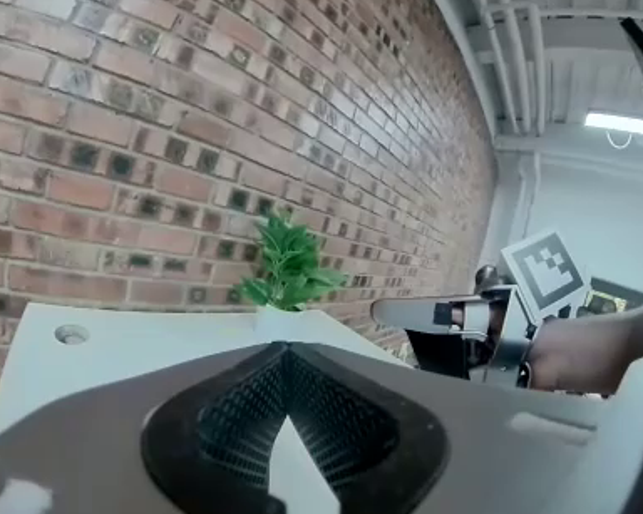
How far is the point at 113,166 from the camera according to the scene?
33.1 cm

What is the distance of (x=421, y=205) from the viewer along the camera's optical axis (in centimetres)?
125.3

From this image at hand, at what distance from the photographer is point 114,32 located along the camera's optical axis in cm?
24.0

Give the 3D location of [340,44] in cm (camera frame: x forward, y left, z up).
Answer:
(59.4, -7.7, 61.8)

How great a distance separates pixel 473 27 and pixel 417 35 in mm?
1144

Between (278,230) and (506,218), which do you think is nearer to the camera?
(278,230)

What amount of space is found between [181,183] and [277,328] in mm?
363

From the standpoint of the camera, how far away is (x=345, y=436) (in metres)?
0.08

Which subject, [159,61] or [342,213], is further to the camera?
[342,213]

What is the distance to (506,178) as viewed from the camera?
2.92 meters

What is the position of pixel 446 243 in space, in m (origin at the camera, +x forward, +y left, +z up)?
(1.756, -0.895, 0.082)

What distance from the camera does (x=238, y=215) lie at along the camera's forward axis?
55.1cm

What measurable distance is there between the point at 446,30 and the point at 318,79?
1.18 m

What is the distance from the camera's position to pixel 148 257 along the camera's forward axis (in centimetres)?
43.1

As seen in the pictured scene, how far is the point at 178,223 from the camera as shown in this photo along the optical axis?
1.495 ft

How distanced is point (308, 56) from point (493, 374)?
729 mm

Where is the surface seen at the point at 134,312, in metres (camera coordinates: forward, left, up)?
(0.440, 0.383, -0.127)

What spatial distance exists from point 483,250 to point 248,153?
344.1cm

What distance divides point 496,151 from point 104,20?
335.7 cm

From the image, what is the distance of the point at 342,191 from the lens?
784 millimetres

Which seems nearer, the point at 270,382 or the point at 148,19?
the point at 270,382

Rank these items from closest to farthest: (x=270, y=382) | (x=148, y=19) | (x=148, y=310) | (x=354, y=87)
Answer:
(x=270, y=382), (x=148, y=19), (x=148, y=310), (x=354, y=87)

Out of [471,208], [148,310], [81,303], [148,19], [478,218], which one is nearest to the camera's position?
[148,19]
